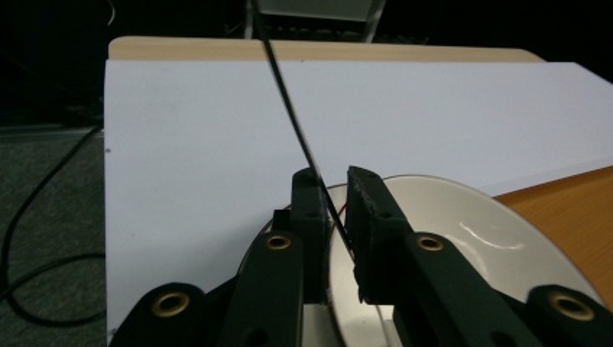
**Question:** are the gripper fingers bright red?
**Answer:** No, they're black.

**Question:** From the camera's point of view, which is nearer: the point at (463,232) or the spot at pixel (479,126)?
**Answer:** point at (463,232)

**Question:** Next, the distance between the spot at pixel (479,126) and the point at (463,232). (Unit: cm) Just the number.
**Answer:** 25.8

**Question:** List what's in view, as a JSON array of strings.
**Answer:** ["black gripper fingers", "white dishware", "thin dark strip or rod", "white sheet", "wooden surface", "black cable", "grey floor"]

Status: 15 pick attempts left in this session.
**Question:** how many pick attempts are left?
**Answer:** 15 pick attempts

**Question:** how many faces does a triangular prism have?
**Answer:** Five

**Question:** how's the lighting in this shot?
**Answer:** Dim, with a dark background.

